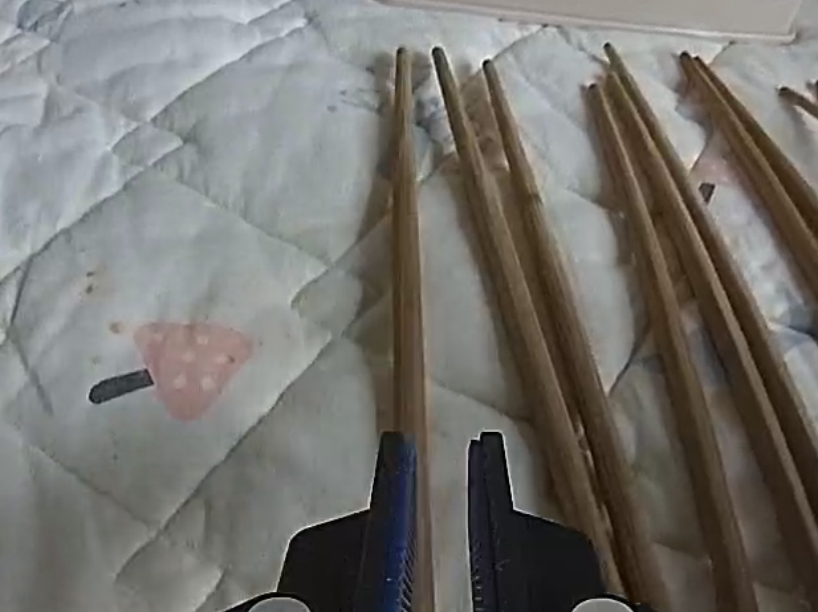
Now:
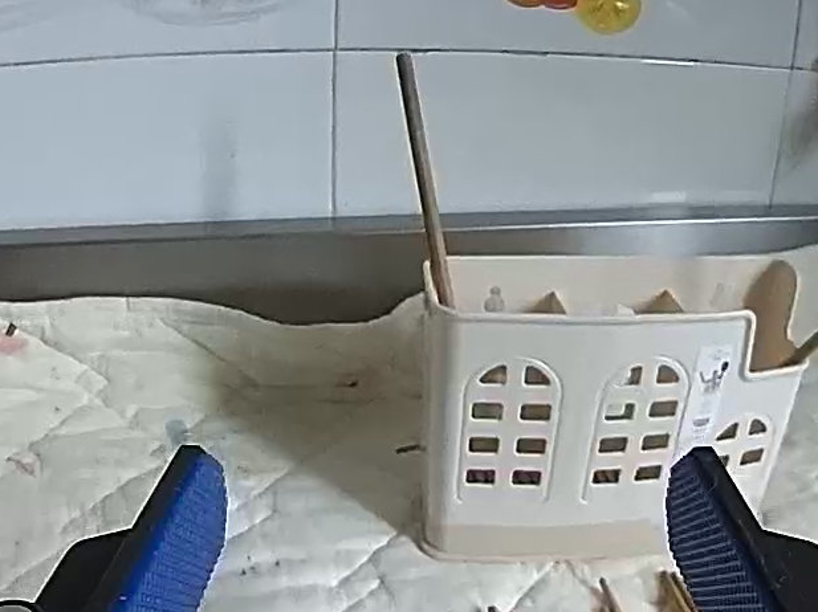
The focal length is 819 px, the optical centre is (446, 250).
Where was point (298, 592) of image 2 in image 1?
[194, 23]
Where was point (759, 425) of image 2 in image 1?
out of view
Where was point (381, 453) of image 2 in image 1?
out of view
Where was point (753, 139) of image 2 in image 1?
out of view
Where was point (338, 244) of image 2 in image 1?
out of view
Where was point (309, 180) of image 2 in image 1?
out of view
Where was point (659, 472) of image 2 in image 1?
out of view
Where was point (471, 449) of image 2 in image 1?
out of view
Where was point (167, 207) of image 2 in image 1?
out of view
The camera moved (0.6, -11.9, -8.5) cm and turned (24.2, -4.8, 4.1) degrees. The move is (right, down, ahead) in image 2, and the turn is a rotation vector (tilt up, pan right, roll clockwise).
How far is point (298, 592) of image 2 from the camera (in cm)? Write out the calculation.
In image 1: (194, 23)
Lens distortion: too large to triangulate
Depth ≈ 36.4 cm
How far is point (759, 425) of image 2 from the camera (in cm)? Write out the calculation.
In image 1: out of view, so can't triangulate
Depth ≈ 39.2 cm
